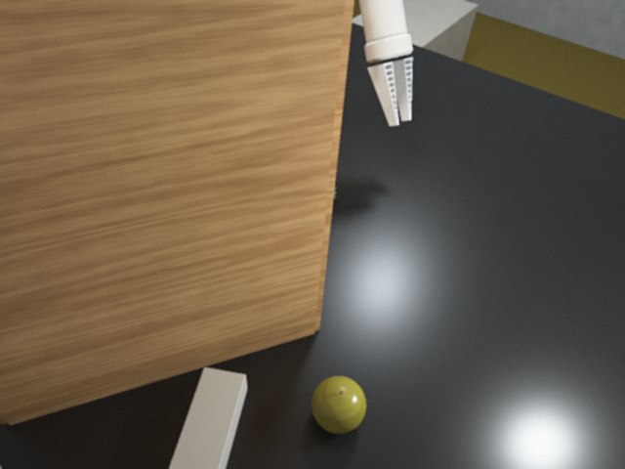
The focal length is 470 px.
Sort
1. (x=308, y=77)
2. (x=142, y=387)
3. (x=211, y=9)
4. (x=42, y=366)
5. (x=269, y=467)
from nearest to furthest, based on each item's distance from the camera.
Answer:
(x=211, y=9)
(x=308, y=77)
(x=42, y=366)
(x=269, y=467)
(x=142, y=387)

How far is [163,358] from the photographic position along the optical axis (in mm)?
536

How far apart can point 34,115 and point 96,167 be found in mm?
52

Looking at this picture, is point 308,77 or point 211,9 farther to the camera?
point 308,77

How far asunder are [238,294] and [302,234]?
0.326ft

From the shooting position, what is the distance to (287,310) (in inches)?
21.90

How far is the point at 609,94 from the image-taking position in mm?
2439

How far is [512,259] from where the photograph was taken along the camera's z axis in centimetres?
72.2

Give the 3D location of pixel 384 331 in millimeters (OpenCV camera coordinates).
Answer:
(95, 129, 626)

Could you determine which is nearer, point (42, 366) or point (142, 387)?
point (42, 366)

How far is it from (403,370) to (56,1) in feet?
1.682

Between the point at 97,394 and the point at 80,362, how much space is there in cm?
7.3

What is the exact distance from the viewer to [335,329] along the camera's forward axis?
625 millimetres

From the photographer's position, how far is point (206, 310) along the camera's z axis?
50.0 centimetres

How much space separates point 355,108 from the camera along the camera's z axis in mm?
983

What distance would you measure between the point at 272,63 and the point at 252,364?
1.261 feet

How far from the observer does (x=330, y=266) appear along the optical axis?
2.288 ft

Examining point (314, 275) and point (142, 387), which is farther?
point (142, 387)

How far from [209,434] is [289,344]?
6.08 inches

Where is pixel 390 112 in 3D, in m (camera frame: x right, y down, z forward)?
(0.122, -0.191, 0.745)

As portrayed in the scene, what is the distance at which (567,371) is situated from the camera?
59.9 centimetres

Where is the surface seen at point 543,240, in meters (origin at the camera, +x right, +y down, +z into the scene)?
(0.367, 0.010, 0.752)

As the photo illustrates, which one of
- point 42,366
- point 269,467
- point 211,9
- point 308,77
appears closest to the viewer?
point 211,9
